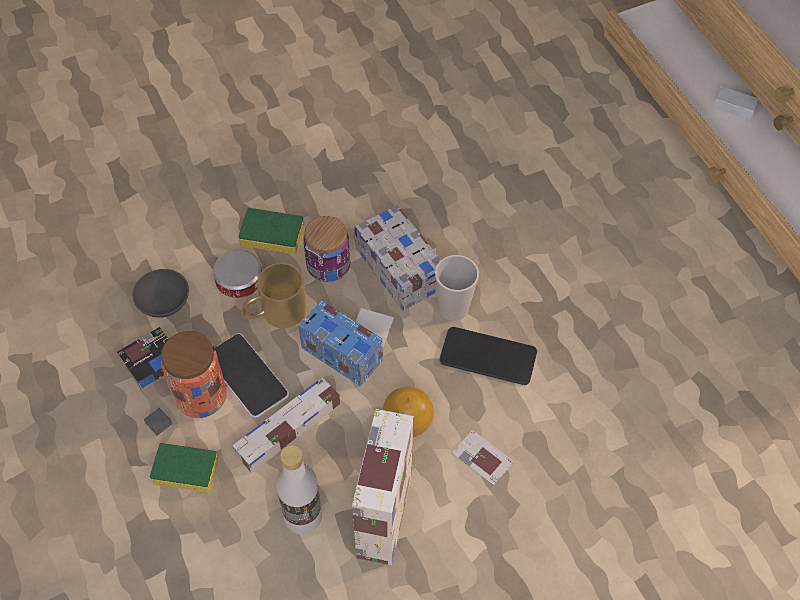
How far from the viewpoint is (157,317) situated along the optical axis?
185.6 centimetres

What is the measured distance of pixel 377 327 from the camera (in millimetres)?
1861

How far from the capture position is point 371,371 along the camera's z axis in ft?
5.952

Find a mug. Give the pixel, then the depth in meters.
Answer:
(279, 288), 1.896 meters

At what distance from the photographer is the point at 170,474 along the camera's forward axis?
66.59 inches

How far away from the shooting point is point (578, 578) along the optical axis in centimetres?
163.6

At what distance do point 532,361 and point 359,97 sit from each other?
0.681 metres

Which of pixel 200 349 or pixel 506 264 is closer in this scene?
pixel 200 349

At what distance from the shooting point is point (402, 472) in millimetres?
1520

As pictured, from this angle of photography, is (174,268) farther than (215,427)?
Yes

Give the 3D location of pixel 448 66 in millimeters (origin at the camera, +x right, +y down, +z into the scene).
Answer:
(99, -479, 2204)

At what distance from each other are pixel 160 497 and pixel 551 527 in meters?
0.618

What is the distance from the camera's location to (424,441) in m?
1.756

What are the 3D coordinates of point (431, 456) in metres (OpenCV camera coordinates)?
(0.051, 0.254, 1.742)

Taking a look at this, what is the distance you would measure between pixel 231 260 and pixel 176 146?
32.3 centimetres

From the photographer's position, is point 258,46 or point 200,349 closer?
point 200,349

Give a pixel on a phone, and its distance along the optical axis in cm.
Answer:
(249, 376), 180.9 cm

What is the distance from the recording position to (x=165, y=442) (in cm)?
175.2

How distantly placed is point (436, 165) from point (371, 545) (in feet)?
2.597
